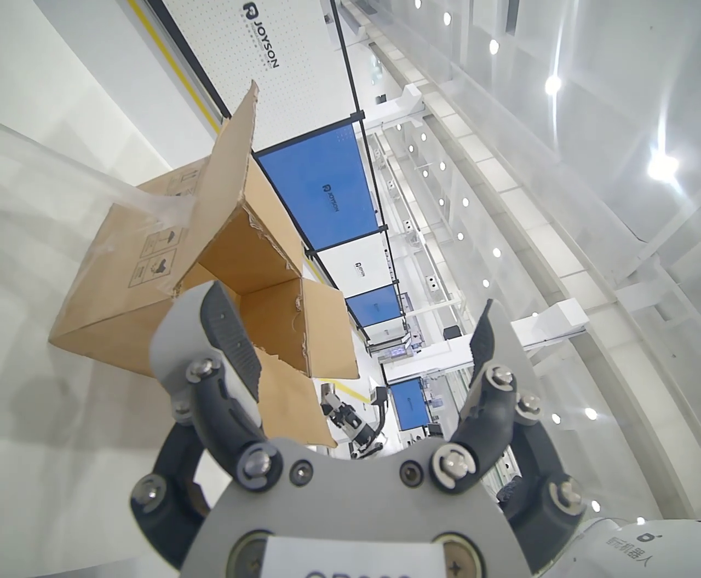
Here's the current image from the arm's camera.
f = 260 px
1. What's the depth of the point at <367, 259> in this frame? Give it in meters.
4.09 meters
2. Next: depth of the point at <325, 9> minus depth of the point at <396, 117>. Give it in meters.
-5.06 meters
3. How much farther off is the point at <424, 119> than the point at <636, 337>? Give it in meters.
2.79 meters
